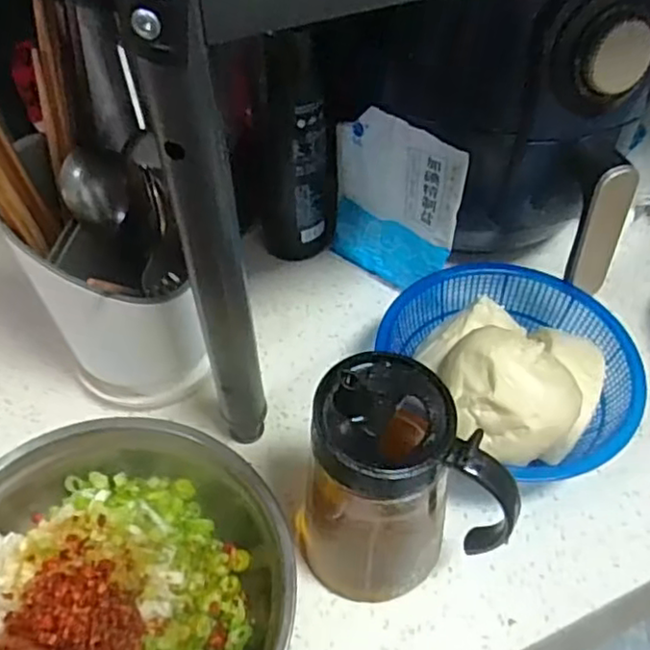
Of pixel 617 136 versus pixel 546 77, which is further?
pixel 617 136

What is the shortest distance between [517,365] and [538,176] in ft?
0.568

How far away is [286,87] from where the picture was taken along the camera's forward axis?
0.484m

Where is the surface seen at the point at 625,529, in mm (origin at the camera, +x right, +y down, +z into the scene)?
(206, 140, 452)

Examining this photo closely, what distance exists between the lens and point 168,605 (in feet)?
1.284

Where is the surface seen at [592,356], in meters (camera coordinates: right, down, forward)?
(0.189, 0.022, 0.465)

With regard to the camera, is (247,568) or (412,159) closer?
(247,568)

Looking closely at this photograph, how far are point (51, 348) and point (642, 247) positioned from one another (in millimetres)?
537

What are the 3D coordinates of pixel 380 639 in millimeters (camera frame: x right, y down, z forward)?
(34, 194, 407)

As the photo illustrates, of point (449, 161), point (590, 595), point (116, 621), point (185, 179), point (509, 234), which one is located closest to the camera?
point (185, 179)

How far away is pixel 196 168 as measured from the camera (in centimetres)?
30.2

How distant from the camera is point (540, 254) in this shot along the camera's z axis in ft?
1.915

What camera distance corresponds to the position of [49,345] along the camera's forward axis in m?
0.549

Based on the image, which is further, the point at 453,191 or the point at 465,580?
the point at 453,191

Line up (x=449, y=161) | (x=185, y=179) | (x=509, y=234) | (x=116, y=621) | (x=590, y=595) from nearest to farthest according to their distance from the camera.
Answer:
1. (x=185, y=179)
2. (x=116, y=621)
3. (x=590, y=595)
4. (x=449, y=161)
5. (x=509, y=234)

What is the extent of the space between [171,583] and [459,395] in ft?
0.684

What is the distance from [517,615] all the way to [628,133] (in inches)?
13.68

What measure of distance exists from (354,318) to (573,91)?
244 millimetres

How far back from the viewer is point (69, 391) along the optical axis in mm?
518

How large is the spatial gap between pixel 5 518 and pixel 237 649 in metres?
0.178

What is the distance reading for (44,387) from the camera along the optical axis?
0.523 m

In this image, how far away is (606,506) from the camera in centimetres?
46.1

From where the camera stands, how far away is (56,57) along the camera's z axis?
1.334 feet
